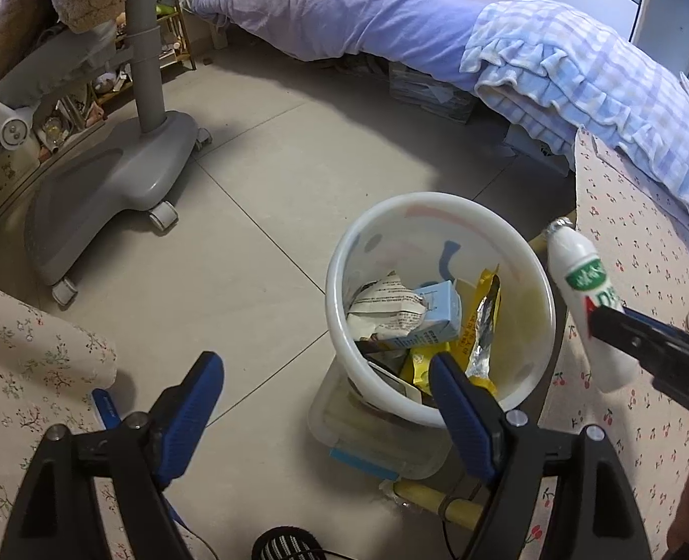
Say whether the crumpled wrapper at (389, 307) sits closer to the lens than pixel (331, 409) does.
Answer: Yes.
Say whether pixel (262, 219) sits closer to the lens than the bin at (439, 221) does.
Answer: No.
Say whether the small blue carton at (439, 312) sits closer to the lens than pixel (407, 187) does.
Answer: Yes.
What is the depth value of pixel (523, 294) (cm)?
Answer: 24.2 cm.
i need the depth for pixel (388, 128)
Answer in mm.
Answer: 790 mm.
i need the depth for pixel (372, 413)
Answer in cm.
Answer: 34.1 cm.
